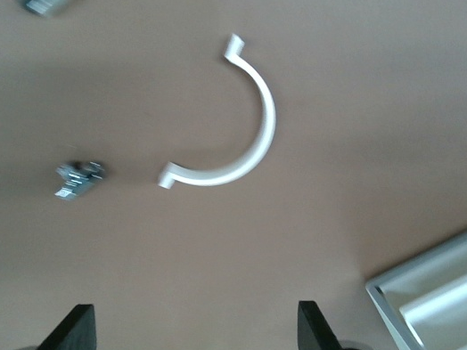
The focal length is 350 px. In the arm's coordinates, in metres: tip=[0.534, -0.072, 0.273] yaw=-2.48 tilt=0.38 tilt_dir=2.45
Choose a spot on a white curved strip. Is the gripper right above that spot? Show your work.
White curved strip: at (222, 175)
Where the gripper would land: (190, 128)
Error right in the image ~ 0.037 m
Error up in the image ~ -0.059 m
Image right, in the arm's axes = (cos(yaw), sin(yaw)) = (cos(-2.48), sin(-2.48)) = (-0.789, -0.614)
Image up, in the arm's axes = (-sin(yaw), cos(yaw)) = (0.614, -0.789)
Move = error right * image right + error up * image up = 0.037 * (-0.789, -0.614) + (-0.059) * (0.614, -0.789) = (-0.065, 0.024) m
Target = tip + move = (0.534, -0.072) + (-0.065, 0.024) = (0.469, -0.048) m
Distance to move = sqrt((-0.065)**2 + 0.024**2) = 0.069 m
Lined up (within 0.02 m)? 0.069 >= 0.02, so no
